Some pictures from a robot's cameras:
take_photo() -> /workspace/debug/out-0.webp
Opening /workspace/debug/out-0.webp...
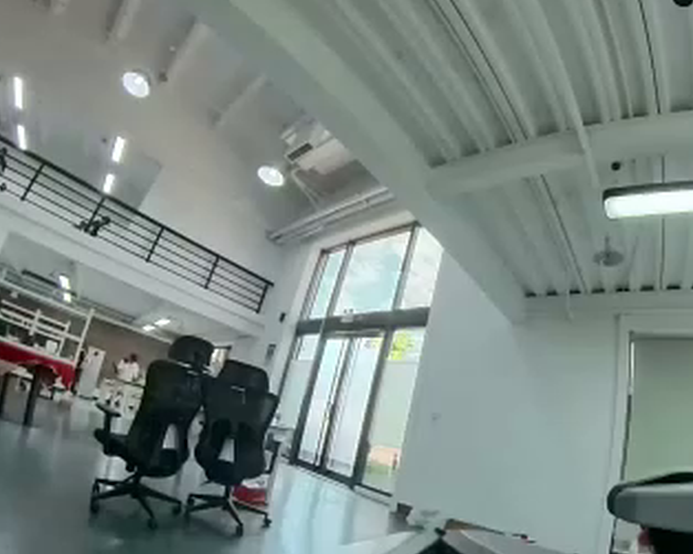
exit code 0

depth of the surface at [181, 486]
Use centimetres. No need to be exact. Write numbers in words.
Two hundred twenty-seven centimetres.
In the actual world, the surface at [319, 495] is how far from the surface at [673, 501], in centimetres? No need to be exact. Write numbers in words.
Four hundred twelve centimetres.
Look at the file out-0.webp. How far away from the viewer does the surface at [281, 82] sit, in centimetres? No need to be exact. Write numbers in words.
One hundred seventy centimetres.
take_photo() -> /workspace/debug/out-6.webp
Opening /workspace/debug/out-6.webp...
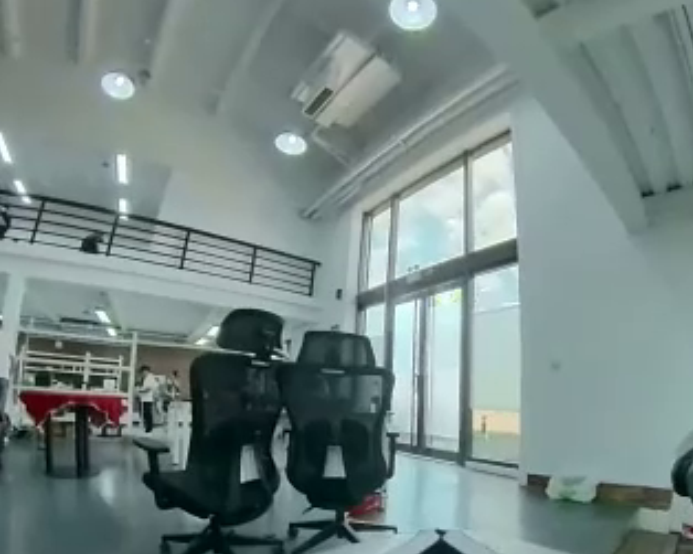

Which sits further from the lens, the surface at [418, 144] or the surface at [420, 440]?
The surface at [418, 144].
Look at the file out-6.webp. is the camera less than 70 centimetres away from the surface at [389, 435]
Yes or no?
No.
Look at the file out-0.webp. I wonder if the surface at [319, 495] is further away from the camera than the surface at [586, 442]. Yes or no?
Yes.
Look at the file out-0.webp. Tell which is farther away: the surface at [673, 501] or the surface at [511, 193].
The surface at [511, 193].
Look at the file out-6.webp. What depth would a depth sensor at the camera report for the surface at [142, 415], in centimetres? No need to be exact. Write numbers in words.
Five hundred thirty-seven centimetres.
